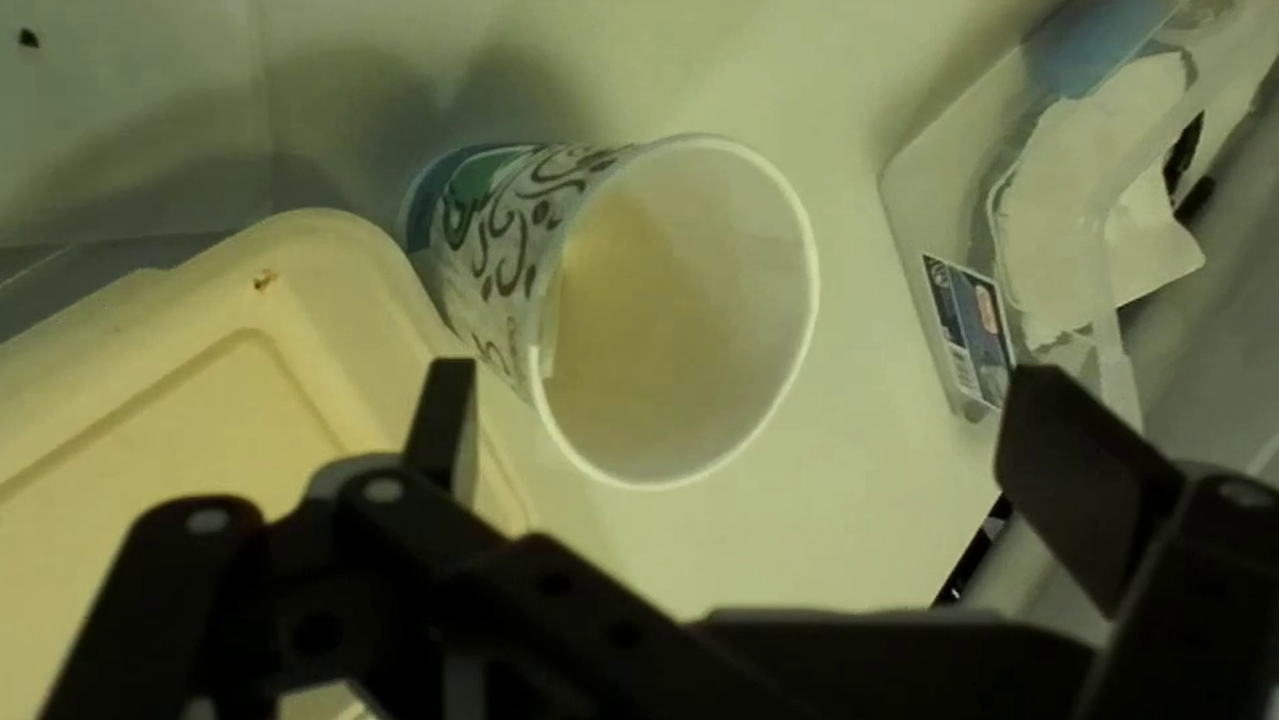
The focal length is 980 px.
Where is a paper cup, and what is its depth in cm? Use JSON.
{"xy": [614, 260], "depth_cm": 30.9}
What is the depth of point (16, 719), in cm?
28.5
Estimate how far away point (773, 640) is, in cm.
9.2
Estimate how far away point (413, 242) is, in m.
0.30
